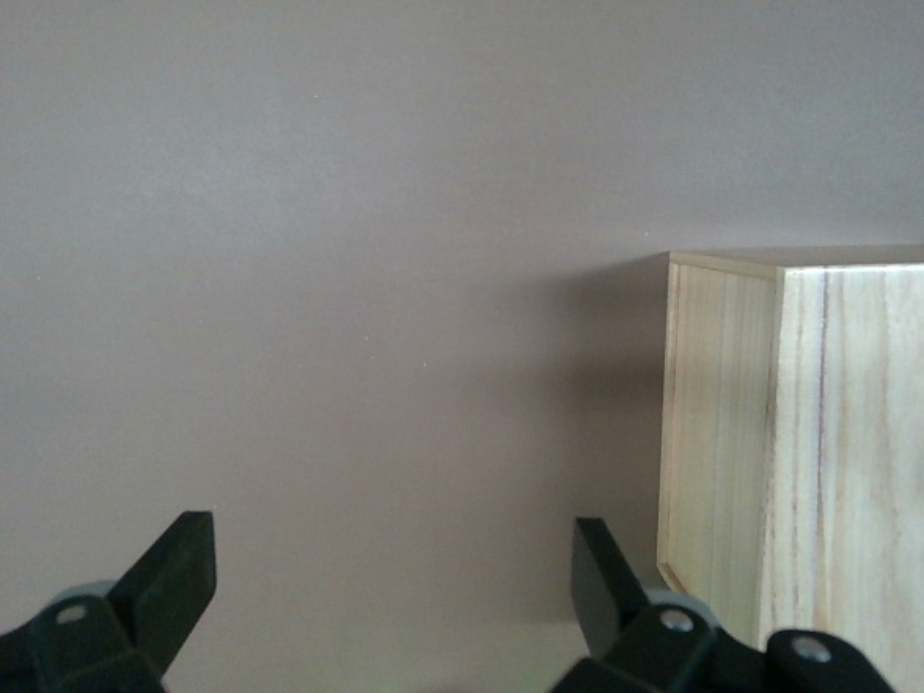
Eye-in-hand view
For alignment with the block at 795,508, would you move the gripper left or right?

Right

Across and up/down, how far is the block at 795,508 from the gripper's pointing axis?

Right by 269 mm, down by 93 mm

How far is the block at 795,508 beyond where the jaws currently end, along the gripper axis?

260 mm

